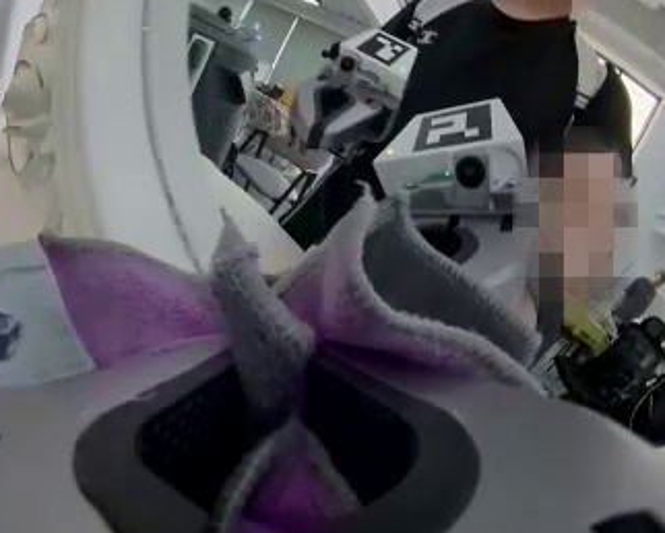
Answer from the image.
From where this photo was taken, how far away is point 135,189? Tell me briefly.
The distance from the camera to point 135,189 is 0.115 meters.
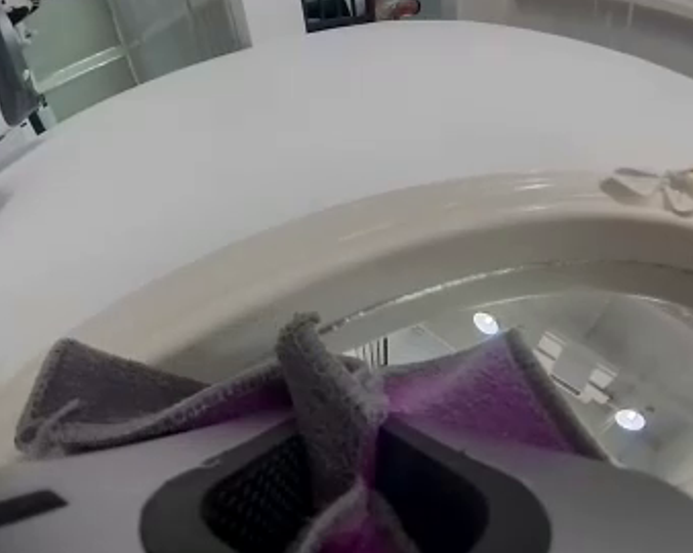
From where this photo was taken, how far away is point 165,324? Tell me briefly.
The distance from the camera to point 165,324 is 0.115 meters.
